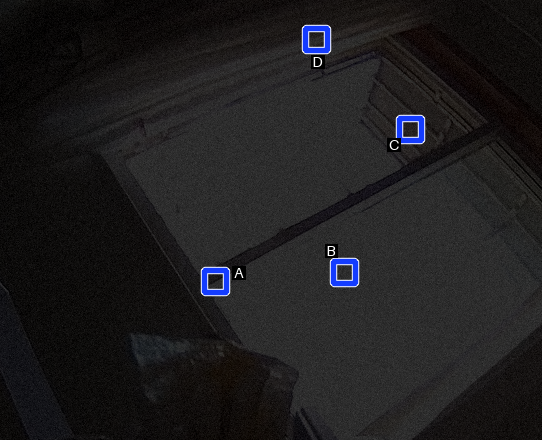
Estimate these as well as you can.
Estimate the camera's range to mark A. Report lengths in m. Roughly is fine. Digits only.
1.4

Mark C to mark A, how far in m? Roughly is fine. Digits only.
1.2

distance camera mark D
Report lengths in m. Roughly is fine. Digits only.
1.8

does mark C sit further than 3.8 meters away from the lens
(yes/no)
no

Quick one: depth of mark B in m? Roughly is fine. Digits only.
1.6

